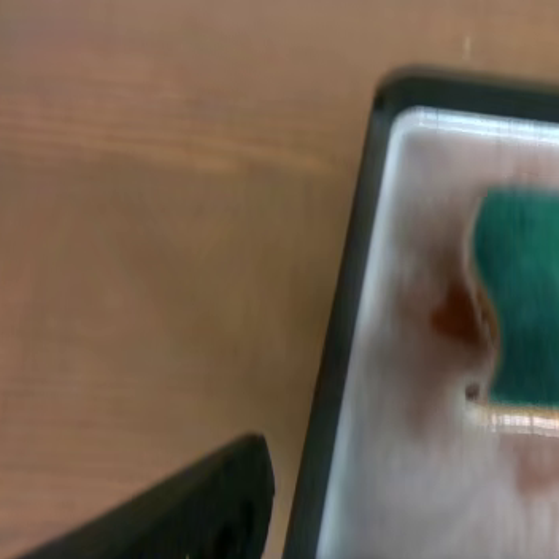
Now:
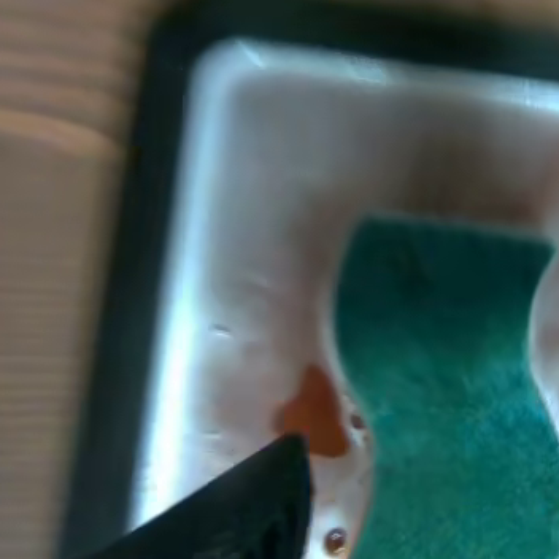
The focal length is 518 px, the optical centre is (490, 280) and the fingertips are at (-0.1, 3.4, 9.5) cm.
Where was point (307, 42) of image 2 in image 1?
[457, 108]
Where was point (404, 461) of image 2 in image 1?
[522, 327]
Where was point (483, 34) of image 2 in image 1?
[555, 99]
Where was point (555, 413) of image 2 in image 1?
out of view
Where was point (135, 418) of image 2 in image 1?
[355, 310]
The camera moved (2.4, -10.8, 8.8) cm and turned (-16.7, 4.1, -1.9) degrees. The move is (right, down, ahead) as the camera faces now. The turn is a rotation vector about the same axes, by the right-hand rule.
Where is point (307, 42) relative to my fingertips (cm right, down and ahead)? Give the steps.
Same point in image 1: (457, 108)
Lens distortion: small
With the camera's turn undone = (457, 108) rotated by (16.7, -4.1, 1.9) degrees = (420, -88)
Shift in y = -88 - 42 = -130 px
Pixels from centre = -88 - 280 = -368 px
Depth = (focal length * move down - pixels from centre * move ahead) / shift = (518 * (-10.8) - (-368) * 8.8) / (-130) = (-5594.4 - (-3238.4)) / (-130) = -2356 / (-130) = 18.1 cm
Right of the camera = (x - centre x) * depth / focal length = (307 - 490) * 18.1 / 518 = -6.4 cm
Down from the camera = (y - centre y) * depth / focal length = (42 - 280) * 18.1 / 518 = -8.3 cm
From the fingertips = (right, down, depth) - fingertips = (-6.4, -8.3, 18.1) - (-0.1, 3.4, 9.5) = (-6.3, -11.7, 8.6) cm
Would closing now pinch that exact spot? no
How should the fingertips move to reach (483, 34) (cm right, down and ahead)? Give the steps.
Same point in image 1: (555, 99)
Lens distortion: small
With the camera's turn undone = (555, 99) rotated by (16.7, -4.1, 1.9) degrees = (535, -91)
Shift in y = -91 - 34 = -125 px
Pixels from centre = -91 - 280 = -371 px
Depth = (focal length * move down - pixels from centre * move ahead) / shift = (518 * (-10.8) - (-371) * 8.8) / (-125) = (-5594.4 - (-3264.8)) / (-125) = -2329.6 / (-125) = 18.6 cm
Right of the camera = (x - centre x) * depth / focal length = (483 - 490) * 18.6 / 518 = -0.3 cm
Down from the camera = (y - centre y) * depth / focal length = (34 - 280) * 18.6 / 518 = -8.8 cm
From the fingertips = (right, down, depth) - fingertips = (-0.3, -8.8, 18.6) - (-0.1, 3.4, 9.5) = (-0.2, -12.2, 9.1) cm
Would closing now pinch that exact spot? no
